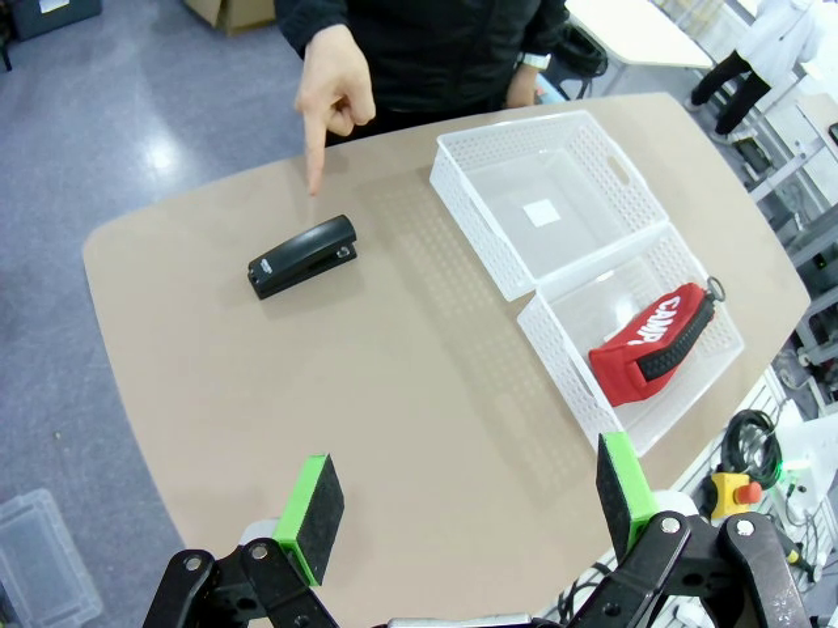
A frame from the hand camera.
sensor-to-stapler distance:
46.0 cm
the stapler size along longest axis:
11.8 cm
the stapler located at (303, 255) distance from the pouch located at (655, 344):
39.0 cm
